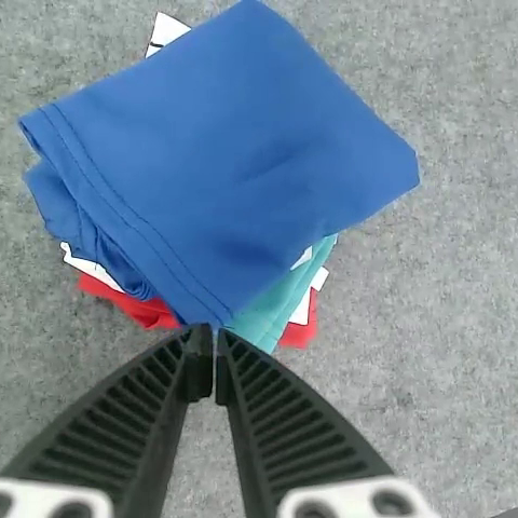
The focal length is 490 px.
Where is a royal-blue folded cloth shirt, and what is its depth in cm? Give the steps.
Pixel: (223, 173)
Edges: (76, 255), (332, 69)
Size in the image = √((332 − 76)² + (255 − 69)²) = 316 px
Real size ≈ 17.1 cm
Depth = focal length × real size / size in the image = 490 × 17.1 / 316 = 26.5 cm
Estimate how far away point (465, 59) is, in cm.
40.1
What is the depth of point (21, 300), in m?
0.283
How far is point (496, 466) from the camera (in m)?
0.376
